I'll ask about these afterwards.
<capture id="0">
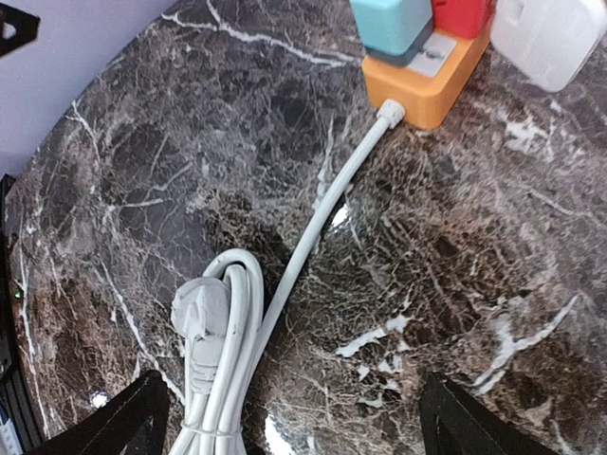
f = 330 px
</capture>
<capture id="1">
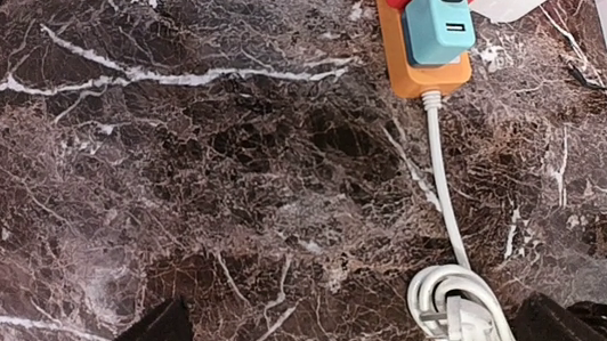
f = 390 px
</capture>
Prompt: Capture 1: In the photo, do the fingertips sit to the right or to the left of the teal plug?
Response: left

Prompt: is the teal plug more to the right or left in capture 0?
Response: right

